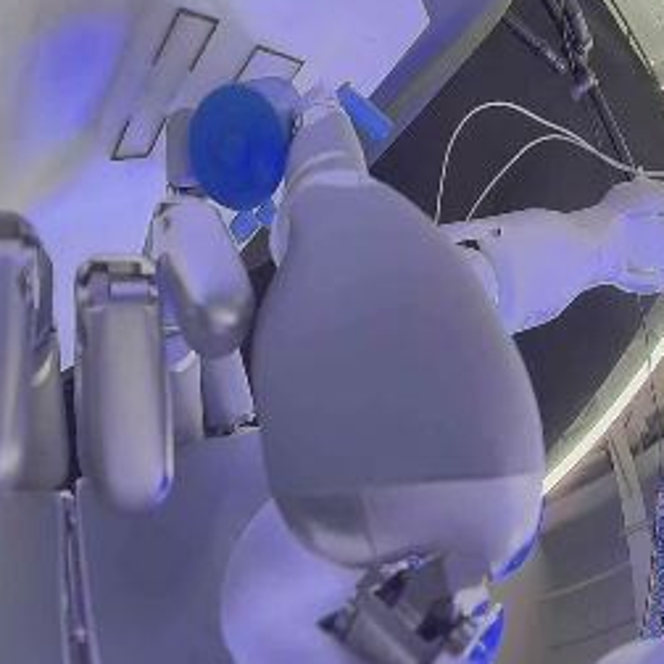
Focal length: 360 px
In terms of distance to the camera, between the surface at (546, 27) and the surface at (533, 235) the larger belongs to the surface at (546, 27).
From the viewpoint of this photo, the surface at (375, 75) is 264 mm away.
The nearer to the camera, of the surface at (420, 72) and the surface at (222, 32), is the surface at (222, 32).
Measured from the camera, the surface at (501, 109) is 622 mm away.
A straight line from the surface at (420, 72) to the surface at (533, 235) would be 211 mm long.
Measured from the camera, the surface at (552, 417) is 1083 mm away.
